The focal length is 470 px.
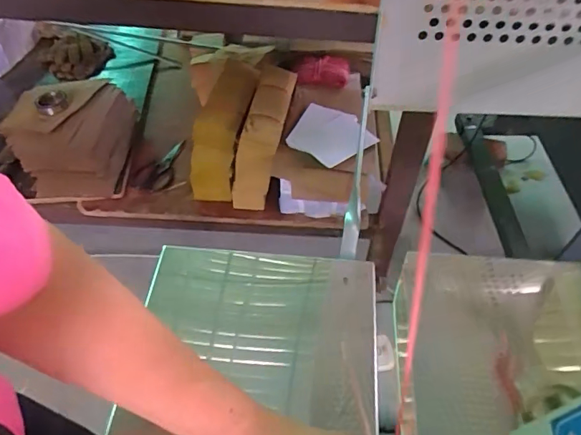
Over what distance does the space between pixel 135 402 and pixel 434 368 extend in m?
0.828

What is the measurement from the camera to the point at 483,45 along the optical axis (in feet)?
1.851

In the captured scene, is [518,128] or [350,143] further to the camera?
[518,128]

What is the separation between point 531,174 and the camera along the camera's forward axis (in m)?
1.670

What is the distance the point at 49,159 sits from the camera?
109.1cm

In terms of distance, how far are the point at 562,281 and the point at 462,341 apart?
0.799 feet

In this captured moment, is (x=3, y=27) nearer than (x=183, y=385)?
No

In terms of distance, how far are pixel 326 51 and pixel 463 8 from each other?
0.639 meters

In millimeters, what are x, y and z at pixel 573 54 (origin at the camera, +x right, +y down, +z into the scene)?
(353, -204, 563)

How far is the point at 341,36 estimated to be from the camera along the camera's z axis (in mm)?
737

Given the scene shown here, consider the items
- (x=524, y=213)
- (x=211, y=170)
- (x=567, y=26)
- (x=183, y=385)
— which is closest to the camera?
(x=183, y=385)

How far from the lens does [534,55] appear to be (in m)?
0.569

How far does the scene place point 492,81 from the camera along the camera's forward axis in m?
0.595

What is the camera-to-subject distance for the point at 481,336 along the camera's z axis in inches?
37.57

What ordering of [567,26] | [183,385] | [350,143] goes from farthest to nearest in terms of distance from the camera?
[350,143]
[567,26]
[183,385]

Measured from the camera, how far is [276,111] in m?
0.984

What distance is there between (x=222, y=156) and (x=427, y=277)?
1.685 ft

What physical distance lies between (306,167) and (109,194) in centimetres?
47.5

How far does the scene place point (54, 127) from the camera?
109.9cm

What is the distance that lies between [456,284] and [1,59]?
4.411 feet

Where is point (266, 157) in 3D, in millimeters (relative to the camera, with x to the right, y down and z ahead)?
(-49, -126, 985)

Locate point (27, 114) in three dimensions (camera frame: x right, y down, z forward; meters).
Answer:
(-0.604, -0.239, 1.104)

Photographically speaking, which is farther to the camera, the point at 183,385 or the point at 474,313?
the point at 474,313
